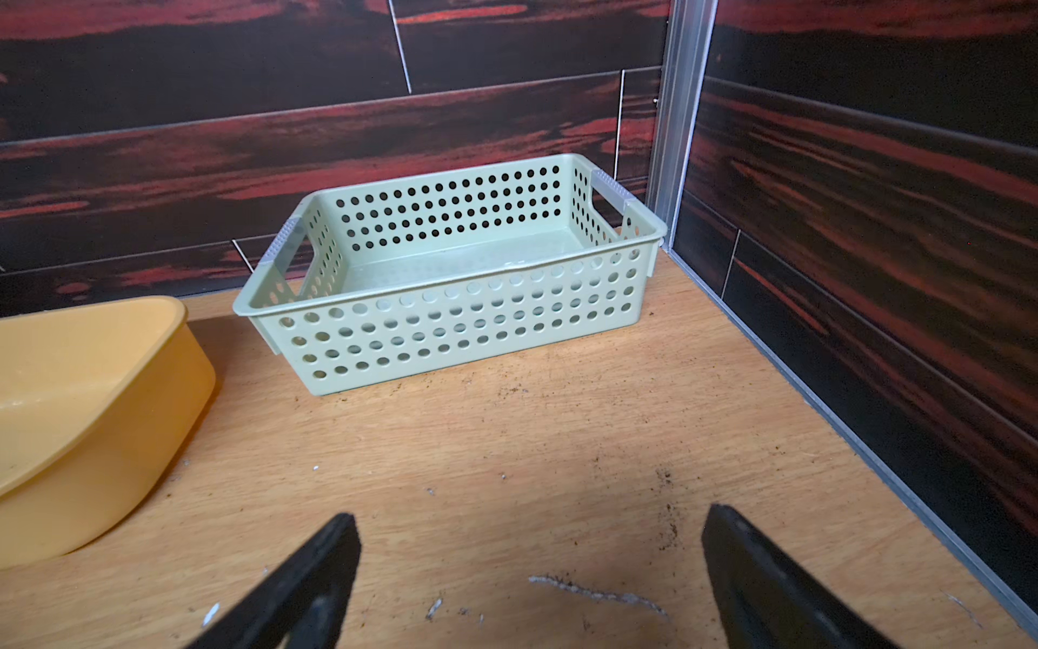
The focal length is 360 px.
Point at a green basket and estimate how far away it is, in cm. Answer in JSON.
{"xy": [450, 336], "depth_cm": 27.8}
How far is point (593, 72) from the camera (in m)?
0.39
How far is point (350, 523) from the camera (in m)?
0.10
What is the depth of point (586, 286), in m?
0.28
